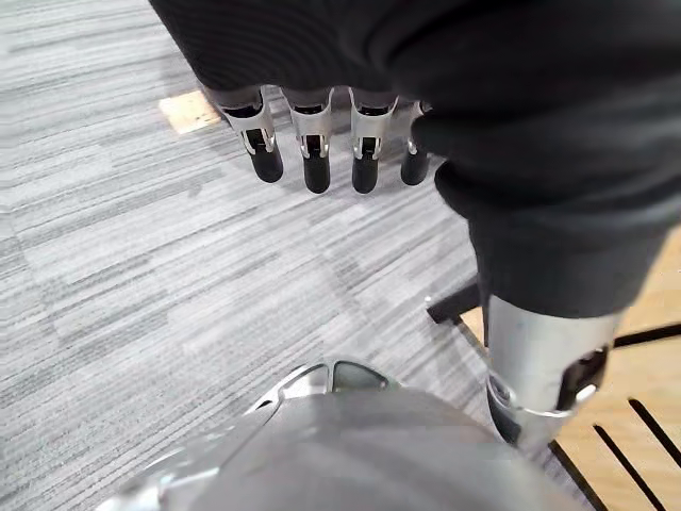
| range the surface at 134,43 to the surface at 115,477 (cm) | 89.7 |
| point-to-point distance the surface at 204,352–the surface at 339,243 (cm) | 33.5 |
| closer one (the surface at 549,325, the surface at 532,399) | surface at 549,325 |
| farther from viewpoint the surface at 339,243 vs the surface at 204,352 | surface at 339,243 |
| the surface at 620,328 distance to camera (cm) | 37.6 |
